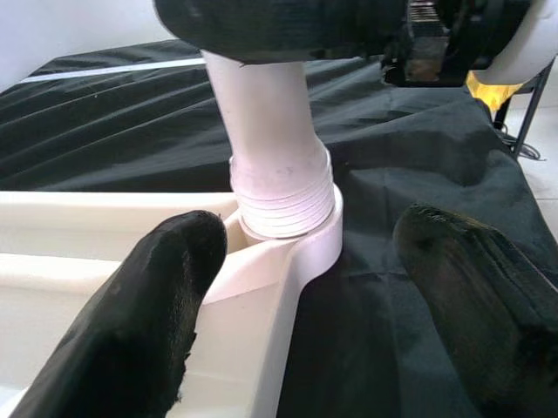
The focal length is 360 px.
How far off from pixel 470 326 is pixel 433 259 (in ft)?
0.06

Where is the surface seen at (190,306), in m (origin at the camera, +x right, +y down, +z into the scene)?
(-0.020, 0.021, 0.077)

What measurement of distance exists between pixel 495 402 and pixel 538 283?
0.075ft

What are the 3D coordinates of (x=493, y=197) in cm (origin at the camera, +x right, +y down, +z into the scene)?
(14.8, -0.8, 24.7)

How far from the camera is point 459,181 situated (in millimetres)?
266

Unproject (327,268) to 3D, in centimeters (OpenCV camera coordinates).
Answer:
(2.8, 3.7, 22.0)

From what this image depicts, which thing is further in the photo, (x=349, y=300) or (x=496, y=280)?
(x=349, y=300)

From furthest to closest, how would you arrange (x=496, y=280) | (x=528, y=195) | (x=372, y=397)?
(x=528, y=195) → (x=372, y=397) → (x=496, y=280)

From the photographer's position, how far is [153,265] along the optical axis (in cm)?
6.8

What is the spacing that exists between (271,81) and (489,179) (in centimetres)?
20.1

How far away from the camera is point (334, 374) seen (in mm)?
178

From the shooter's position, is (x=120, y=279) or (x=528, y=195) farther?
(x=528, y=195)

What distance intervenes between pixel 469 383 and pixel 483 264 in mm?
24

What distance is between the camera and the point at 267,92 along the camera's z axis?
14.1cm

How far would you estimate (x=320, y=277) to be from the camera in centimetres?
22.2

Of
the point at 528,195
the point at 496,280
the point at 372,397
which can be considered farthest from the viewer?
the point at 528,195

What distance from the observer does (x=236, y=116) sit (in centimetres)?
15.1

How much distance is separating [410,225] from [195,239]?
0.06 m

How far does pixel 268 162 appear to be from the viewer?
165mm

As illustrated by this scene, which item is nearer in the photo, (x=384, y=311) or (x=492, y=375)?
(x=492, y=375)

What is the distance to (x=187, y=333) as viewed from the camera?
0.246 ft

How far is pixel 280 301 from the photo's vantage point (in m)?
0.17
